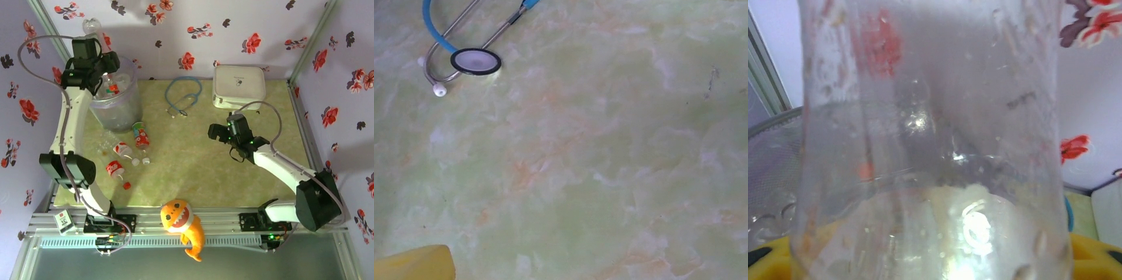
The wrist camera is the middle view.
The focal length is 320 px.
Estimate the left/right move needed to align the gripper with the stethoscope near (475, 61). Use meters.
Left 0.122 m.
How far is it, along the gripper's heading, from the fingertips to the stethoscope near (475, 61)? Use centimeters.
23.4 cm.
